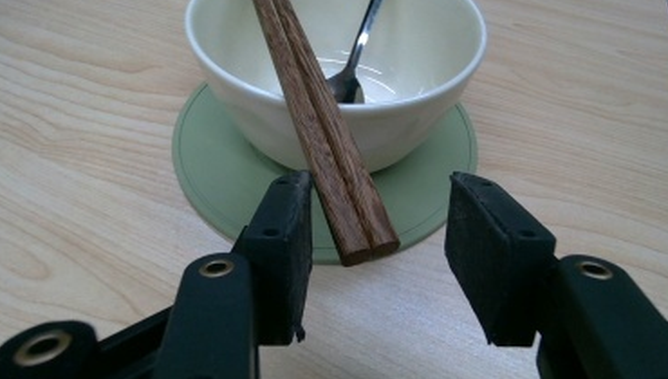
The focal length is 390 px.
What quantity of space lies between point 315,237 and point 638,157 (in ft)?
0.617

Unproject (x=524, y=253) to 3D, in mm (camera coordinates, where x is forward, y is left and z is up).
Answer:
(70, -35, -12)

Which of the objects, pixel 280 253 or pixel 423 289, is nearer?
pixel 280 253

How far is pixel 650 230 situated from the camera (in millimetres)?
184

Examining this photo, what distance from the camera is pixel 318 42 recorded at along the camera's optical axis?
0.215m

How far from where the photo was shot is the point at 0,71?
23.8 centimetres

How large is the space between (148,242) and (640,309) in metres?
0.171

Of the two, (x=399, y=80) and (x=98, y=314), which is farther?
(x=399, y=80)

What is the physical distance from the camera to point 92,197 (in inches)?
7.30

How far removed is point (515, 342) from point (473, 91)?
0.645 ft

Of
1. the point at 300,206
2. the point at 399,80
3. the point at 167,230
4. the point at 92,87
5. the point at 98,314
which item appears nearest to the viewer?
the point at 300,206

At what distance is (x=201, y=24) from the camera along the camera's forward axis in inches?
6.31

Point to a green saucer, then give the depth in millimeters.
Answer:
(210, 165), 194 millimeters

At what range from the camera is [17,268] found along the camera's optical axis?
16.3cm

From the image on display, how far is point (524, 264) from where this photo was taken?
2.78 inches

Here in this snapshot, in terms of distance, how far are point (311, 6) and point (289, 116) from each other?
11.4 cm

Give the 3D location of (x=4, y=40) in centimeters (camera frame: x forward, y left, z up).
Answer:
(25.7, 21.0, 9.5)

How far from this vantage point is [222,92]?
0.140 m

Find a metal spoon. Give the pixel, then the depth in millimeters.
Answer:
[369, 29], 191 millimeters

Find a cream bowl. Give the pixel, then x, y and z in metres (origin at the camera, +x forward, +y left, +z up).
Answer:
[237, 56], at (0.189, 0.046, 0.063)
